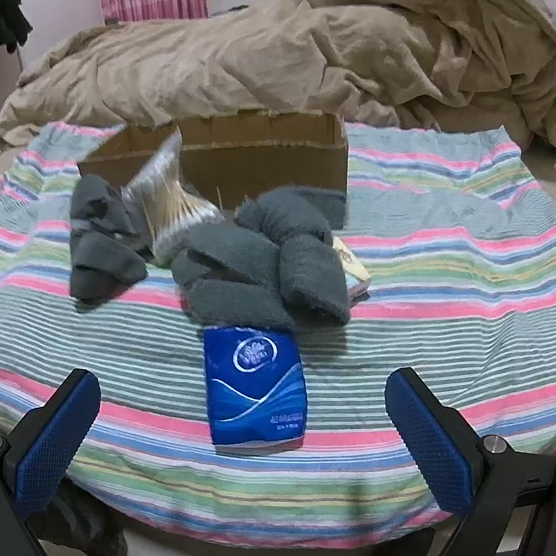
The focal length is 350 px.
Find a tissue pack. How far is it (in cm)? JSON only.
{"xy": [255, 388], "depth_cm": 19.2}
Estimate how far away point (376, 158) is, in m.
0.402
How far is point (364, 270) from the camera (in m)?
0.232
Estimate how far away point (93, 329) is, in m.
0.239
